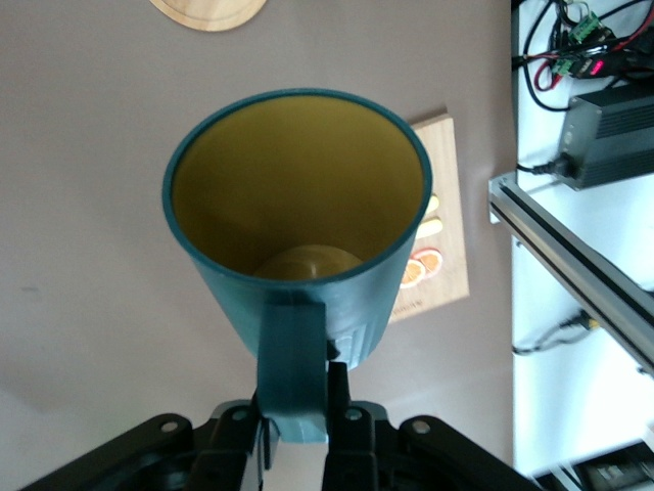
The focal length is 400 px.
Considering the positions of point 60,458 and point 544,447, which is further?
point 544,447

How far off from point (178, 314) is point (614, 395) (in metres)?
1.168

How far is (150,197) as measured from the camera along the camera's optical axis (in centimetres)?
48.6

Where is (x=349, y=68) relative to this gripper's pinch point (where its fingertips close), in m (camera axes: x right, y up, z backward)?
(0.032, 0.265, -0.276)

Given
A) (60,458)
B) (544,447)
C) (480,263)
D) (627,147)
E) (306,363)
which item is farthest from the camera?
(544,447)

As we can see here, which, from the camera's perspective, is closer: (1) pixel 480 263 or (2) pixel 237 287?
(2) pixel 237 287

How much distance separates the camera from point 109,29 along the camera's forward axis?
37.6cm

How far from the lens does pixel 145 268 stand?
0.544m

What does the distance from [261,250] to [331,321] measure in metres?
0.081

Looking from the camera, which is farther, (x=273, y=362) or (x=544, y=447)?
(x=544, y=447)

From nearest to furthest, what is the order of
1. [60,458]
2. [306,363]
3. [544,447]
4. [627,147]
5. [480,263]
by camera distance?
1. [306,363]
2. [627,147]
3. [480,263]
4. [60,458]
5. [544,447]

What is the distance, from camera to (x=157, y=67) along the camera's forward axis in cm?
40.3

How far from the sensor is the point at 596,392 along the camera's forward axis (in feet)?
3.451

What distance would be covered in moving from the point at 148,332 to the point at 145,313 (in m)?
0.043

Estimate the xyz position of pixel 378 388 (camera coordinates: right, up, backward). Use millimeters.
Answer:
(101, -290, -829)

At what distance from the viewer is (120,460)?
9.5 cm

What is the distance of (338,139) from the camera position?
0.144 m

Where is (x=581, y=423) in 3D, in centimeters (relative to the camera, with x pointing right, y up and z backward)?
(74.2, -51.3, -115.8)

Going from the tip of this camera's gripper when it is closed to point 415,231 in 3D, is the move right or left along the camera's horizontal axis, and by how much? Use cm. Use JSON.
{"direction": "right", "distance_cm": 3.4}

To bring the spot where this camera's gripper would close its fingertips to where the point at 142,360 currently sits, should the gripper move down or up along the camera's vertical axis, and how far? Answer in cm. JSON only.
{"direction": "down", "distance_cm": 12.0}

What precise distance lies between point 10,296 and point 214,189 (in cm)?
55.3

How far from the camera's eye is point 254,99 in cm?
13.4

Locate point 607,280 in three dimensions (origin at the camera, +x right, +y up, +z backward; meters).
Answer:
(0.286, -0.032, -0.405)

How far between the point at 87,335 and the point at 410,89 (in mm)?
576

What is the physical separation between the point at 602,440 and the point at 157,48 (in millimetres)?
1595

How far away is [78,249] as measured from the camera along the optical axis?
19.95 inches

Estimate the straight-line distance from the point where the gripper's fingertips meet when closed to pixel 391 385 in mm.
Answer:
716
